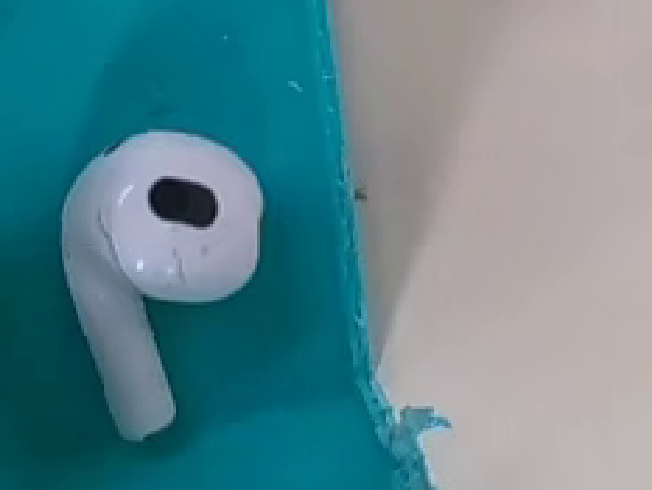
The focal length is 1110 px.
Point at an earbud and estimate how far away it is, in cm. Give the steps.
Location: (166, 208)
Opposite edges: (93, 357), (211, 141)
Size in pixels = sqrt((211 - 93)^2 + (357 - 141)^2) = 246 px
Physical size: about 2.5 cm
Depth = focal length * physical size / size in pixels = 1110 * 2.5 / 246 = 11.3 cm
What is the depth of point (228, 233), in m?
0.11
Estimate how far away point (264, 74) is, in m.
0.11
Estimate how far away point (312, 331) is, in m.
0.12
